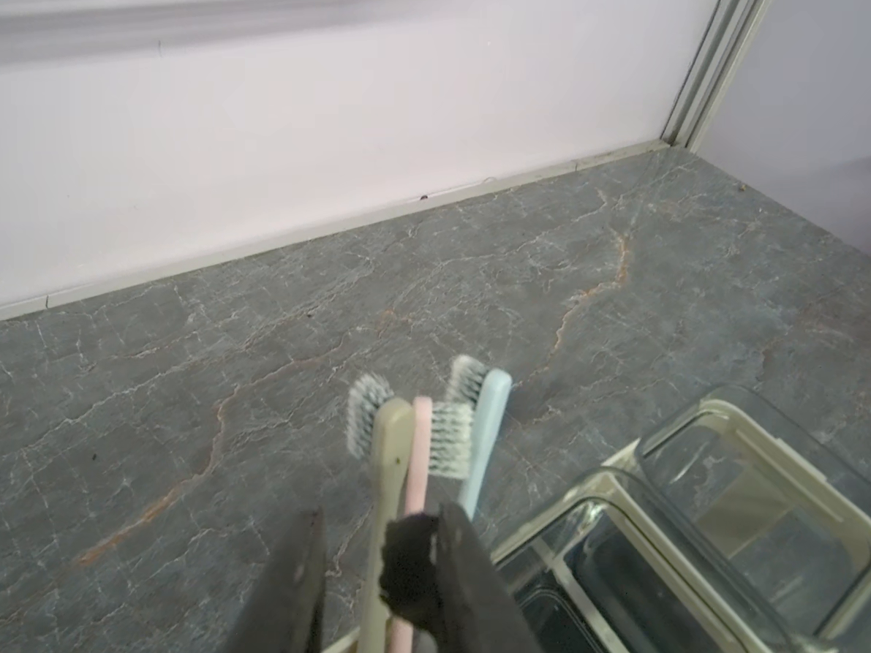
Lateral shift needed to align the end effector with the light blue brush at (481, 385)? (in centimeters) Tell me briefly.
Maybe 3.1 cm to the right.

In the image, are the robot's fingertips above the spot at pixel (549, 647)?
Yes.

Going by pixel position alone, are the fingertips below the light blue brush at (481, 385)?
Yes.

